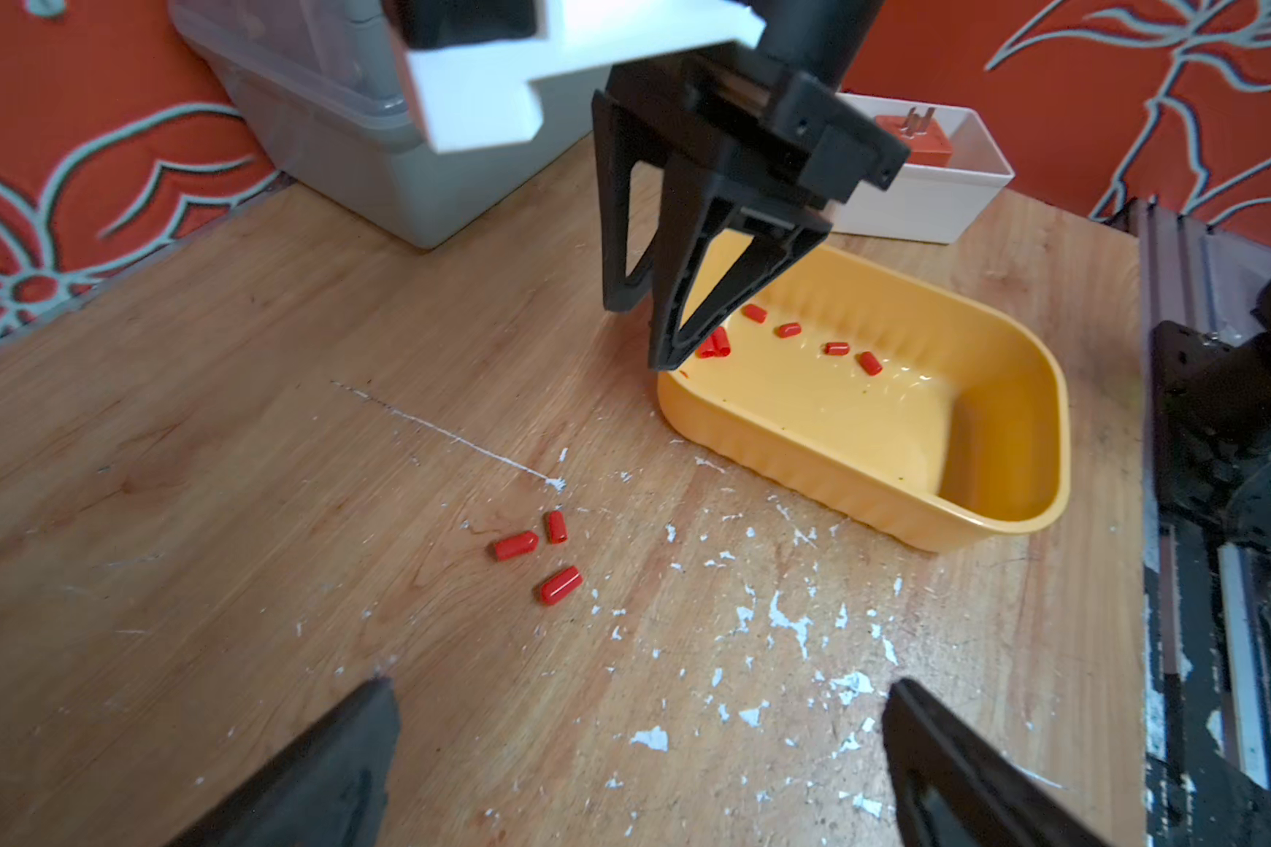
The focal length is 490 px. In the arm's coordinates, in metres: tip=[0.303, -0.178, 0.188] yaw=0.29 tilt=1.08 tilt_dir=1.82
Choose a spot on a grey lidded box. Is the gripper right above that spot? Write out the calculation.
Grey lidded box: at (378, 168)
Where the gripper would land: (607, 752)
Gap right in the image ≈ -0.171 m
Gap up in the image ≈ 0.321 m
Image right, in the arm's axes = (cos(yaw), sin(yaw)) = (cos(0.29), sin(0.29)) = (0.958, 0.286)
Image up, in the arm's axes = (-sin(yaw), cos(yaw)) = (-0.286, 0.958)
Move = gap right × image right + gap up × image up = -0.171 × (0.958, 0.286) + 0.321 × (-0.286, 0.958) = (-0.256, 0.259) m
New position = tip + move = (0.303, -0.178) + (-0.256, 0.259) = (0.047, 0.081) m
Distance to move = √((-0.256)² + 0.259²) = 0.364 m
Lined up (within 0.02 m)? 0.364 ≥ 0.02, so no
